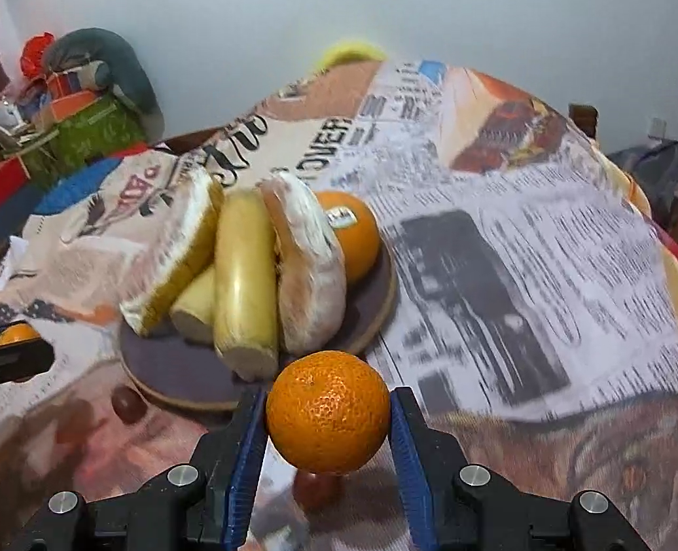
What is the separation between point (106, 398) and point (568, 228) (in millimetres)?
356

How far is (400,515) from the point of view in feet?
0.478

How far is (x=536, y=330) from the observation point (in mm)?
221

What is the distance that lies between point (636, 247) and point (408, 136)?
0.312 meters

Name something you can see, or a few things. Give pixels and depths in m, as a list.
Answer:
- plate (179,373): 0.223 m

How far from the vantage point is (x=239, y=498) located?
72 millimetres

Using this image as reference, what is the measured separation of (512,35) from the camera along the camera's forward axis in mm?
1168

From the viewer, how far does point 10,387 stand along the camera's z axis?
22.7cm

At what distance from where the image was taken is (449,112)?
52.8 cm

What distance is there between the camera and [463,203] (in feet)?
1.068

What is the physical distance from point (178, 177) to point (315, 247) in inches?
14.75

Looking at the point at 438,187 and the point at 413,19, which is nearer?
the point at 438,187

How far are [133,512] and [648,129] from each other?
188.4 centimetres

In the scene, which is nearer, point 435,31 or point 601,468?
point 601,468

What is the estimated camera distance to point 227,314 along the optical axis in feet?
0.662

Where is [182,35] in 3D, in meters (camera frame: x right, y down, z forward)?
(-0.618, -0.988, 1.351)

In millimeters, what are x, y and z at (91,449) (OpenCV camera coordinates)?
(-143, 99, 185)

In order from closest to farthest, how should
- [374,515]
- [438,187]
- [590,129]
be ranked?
[374,515] < [438,187] < [590,129]
